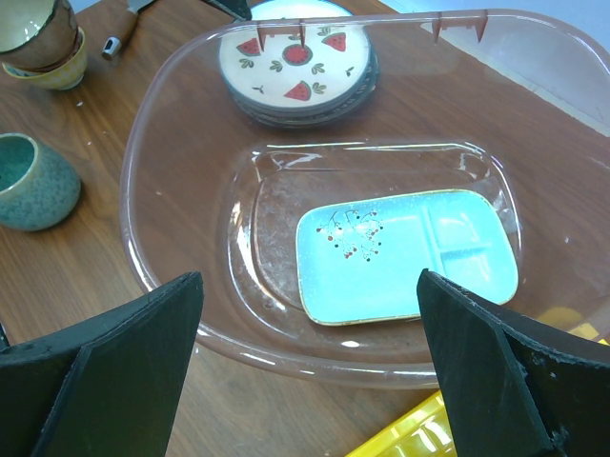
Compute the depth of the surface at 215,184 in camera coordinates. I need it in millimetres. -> About 482 mm
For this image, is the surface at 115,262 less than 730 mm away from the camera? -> Yes
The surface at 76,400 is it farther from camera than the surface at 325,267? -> No
